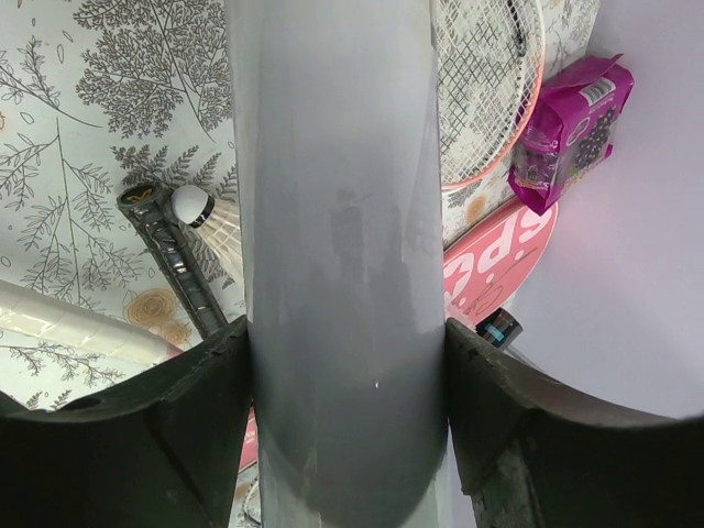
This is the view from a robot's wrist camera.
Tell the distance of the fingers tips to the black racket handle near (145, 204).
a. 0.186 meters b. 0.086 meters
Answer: a.
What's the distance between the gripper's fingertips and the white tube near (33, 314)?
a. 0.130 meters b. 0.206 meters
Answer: b.
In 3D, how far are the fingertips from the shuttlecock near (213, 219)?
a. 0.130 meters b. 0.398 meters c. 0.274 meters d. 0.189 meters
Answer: d.
